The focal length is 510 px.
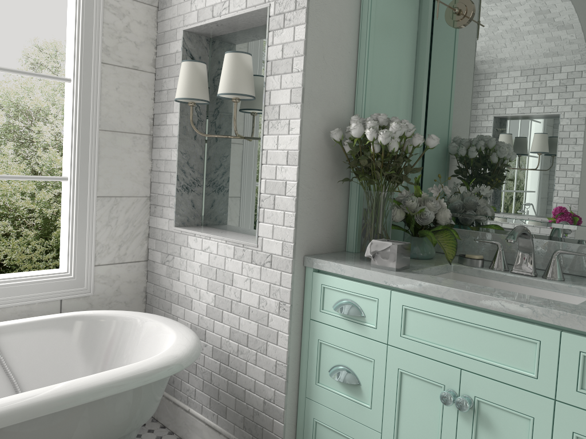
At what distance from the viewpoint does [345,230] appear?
2.44 meters

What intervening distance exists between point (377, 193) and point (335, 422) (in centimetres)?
98

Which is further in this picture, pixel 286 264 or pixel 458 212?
pixel 458 212

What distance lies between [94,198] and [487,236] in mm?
2050

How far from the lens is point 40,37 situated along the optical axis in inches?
286

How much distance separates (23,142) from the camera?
7207 millimetres

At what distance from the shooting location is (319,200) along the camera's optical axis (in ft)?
7.50

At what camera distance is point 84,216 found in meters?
2.75

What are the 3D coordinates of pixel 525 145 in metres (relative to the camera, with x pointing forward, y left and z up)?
(2.28, -1.04, 0.24)

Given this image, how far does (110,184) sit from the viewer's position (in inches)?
112

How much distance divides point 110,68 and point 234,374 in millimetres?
1761

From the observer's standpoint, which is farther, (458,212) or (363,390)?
(458,212)

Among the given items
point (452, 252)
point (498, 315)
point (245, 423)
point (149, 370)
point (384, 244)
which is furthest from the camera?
point (245, 423)

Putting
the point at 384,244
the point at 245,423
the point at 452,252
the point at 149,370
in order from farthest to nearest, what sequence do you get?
the point at 245,423, the point at 452,252, the point at 384,244, the point at 149,370

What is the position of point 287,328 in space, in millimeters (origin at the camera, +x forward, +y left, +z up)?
(2214, 24, -572)

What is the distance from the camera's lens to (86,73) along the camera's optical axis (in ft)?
8.86

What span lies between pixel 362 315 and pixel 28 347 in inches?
59.9

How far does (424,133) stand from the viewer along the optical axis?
2.63 m

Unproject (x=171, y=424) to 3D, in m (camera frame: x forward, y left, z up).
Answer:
(2.87, 0.69, -1.29)

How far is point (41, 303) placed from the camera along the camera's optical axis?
2.63 m

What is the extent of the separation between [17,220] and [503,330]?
7251 millimetres

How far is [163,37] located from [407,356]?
2.18 meters

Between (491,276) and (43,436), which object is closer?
(43,436)
